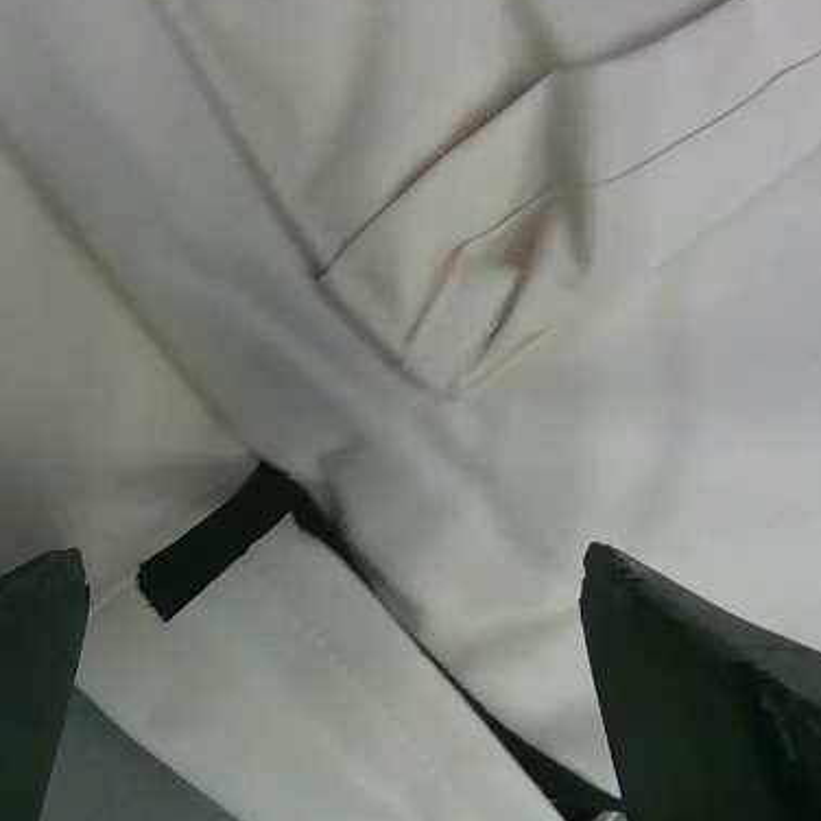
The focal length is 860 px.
Prompt: From the tips of the fingers, how far forward along the approach axis is the thin black webbing strip at (197, 557)? In inches, please.
Response: approximately 0.4 in

Prompt: sideways offset the thin black webbing strip at (197, 557) vs gripper
In inches, please.
Response: 1.0 in left

